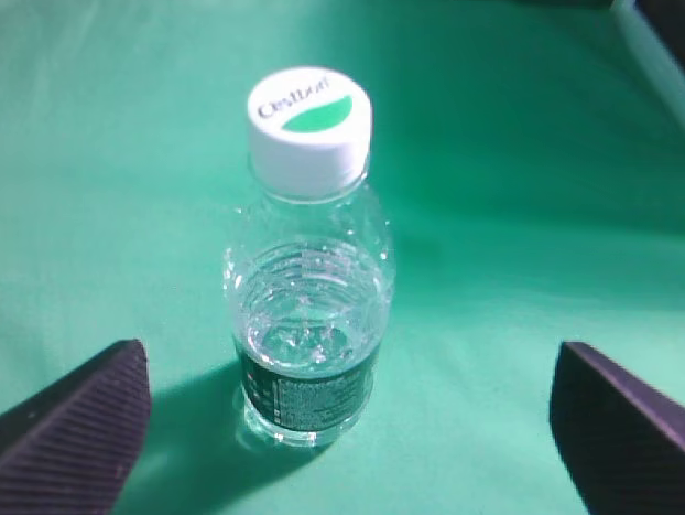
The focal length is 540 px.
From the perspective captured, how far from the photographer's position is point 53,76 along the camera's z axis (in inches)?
17.12

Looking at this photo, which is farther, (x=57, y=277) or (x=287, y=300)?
(x=57, y=277)

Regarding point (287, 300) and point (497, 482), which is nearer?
point (287, 300)

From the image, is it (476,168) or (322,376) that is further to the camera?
(476,168)

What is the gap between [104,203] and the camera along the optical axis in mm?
355

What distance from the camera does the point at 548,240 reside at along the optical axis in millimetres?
357

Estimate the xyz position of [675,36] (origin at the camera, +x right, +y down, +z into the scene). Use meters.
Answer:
(0.280, -0.185, 0.453)

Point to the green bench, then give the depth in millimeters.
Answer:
(123, 192), 362 millimeters

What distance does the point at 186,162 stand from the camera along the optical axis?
38.3 centimetres

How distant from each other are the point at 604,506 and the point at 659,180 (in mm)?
367

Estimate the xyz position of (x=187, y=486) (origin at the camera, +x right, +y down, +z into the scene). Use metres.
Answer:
(-0.071, 0.105, 0.254)

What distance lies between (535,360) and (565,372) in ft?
0.657

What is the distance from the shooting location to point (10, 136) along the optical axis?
1.275ft

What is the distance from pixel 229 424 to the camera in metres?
0.272

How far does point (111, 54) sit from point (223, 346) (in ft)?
0.991

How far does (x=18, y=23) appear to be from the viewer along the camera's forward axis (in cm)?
47.8

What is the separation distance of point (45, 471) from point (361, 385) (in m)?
0.154

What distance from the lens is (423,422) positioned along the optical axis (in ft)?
0.911
